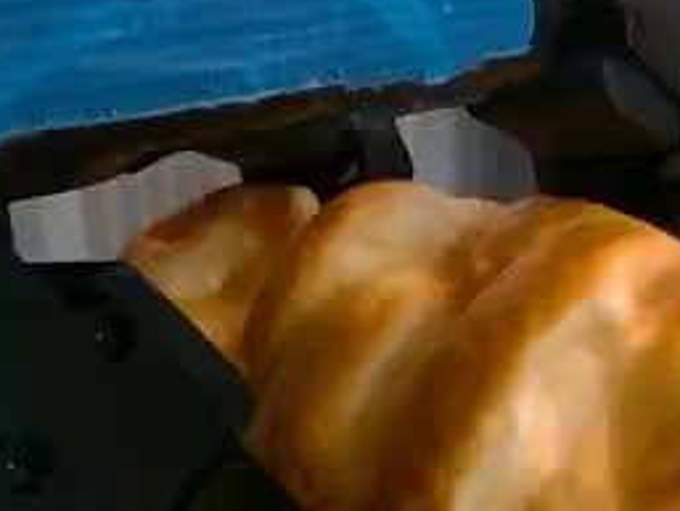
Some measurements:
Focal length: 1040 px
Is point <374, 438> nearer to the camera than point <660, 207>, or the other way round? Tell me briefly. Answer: It looks like point <374, 438> is nearer.
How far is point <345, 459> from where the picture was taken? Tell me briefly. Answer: Roughly 107 millimetres.
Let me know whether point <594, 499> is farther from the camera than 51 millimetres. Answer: Yep
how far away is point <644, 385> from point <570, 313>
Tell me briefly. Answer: Just about 11 millimetres.
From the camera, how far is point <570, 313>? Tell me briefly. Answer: Maybe 106 millimetres.
